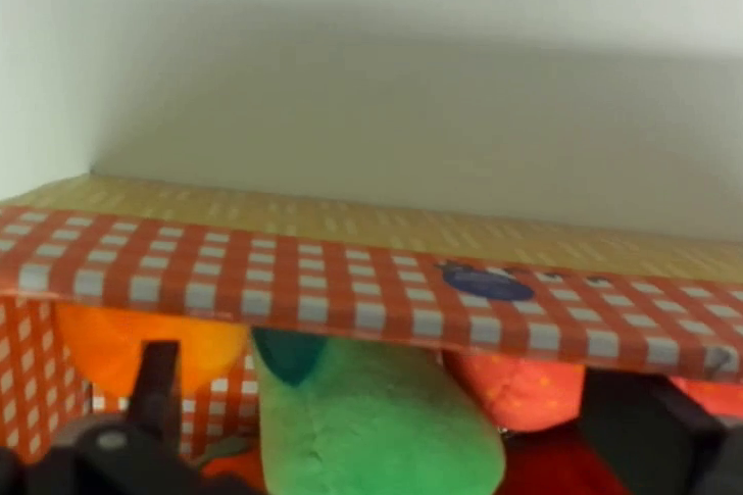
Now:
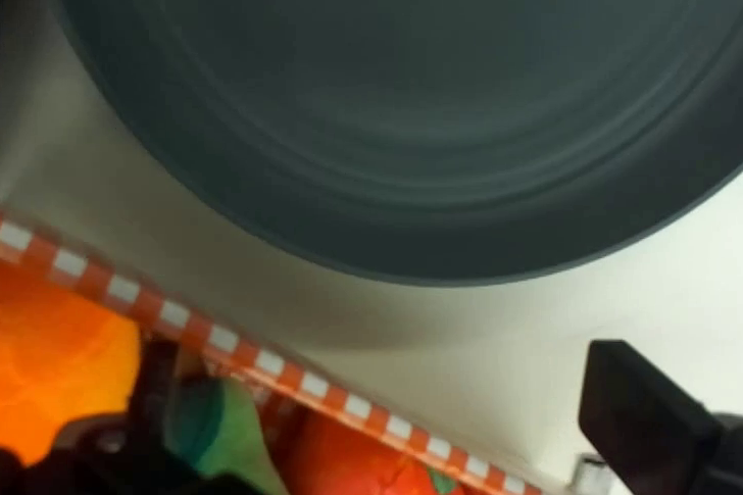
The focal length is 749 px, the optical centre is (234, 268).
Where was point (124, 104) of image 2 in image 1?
out of view
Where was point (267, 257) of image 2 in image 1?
out of view
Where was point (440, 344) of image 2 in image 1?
out of view
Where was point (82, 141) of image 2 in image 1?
out of view
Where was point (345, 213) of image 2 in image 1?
out of view
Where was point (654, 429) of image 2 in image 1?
on the gripper
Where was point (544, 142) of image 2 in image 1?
out of view
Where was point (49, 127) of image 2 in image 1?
out of view
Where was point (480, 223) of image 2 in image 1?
out of view
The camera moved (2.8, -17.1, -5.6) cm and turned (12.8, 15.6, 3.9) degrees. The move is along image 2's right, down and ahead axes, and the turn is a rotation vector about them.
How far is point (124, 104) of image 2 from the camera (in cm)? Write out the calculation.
In image 1: out of view, so can't triangulate
Depth ~ 18.4 cm
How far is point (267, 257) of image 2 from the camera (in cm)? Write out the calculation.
In image 1: out of view, so can't triangulate
Depth ~ 24.0 cm
